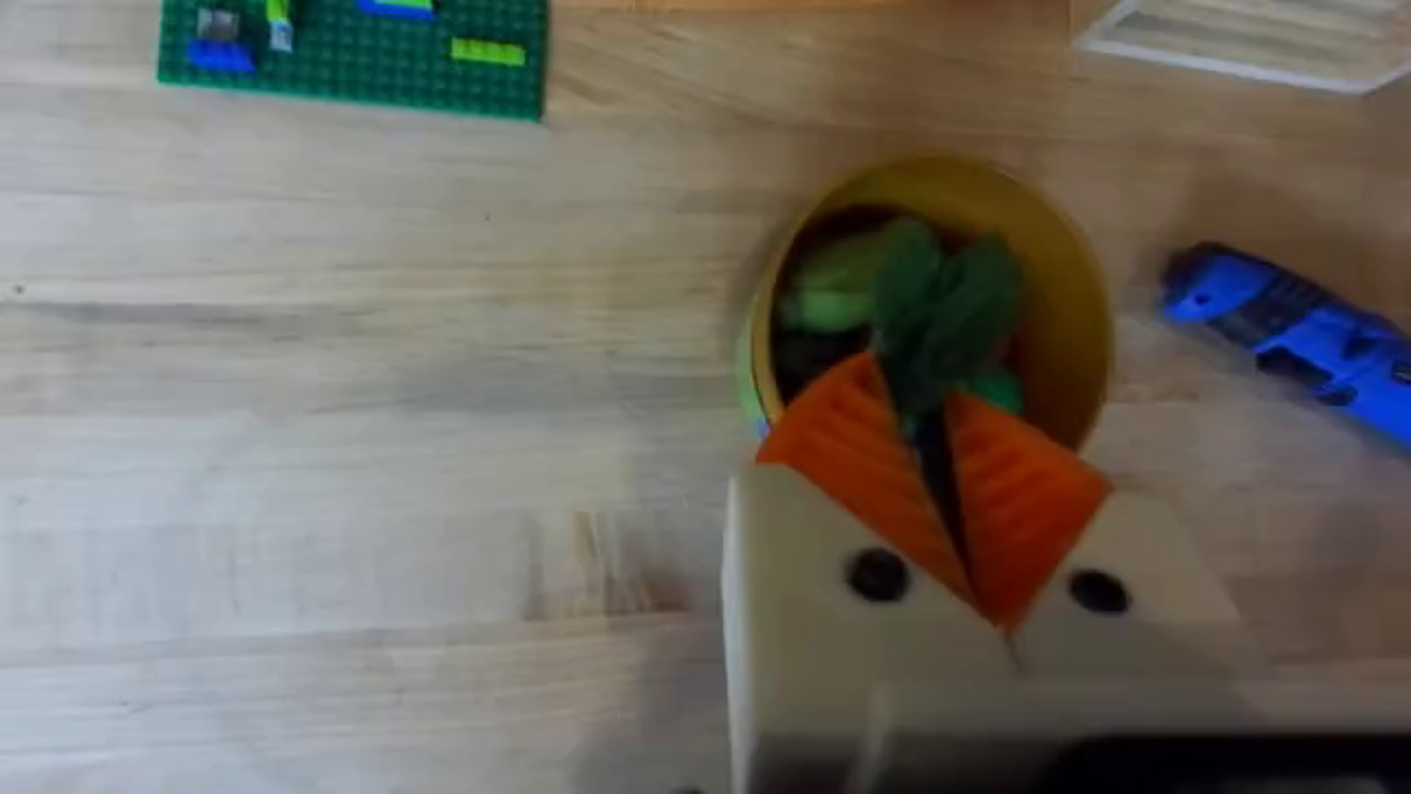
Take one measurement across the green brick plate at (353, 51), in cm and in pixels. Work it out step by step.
Physical size ~ 17.4 cm
Edge pixels: (157, 61), (547, 61)
Size in the image = 547 - 157 = 390 px
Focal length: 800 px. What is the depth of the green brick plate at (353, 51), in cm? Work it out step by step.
Depth = focal length * physical size / size in the image = 800 * 17.4 / 390 = 35.7 cm
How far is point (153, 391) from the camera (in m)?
0.343
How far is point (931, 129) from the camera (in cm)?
43.3
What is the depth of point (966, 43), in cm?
44.5
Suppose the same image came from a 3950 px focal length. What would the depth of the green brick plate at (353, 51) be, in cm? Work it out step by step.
Depth = focal length * physical size / size in the image = 3950 * 17.4 / 390 = 176.2 cm
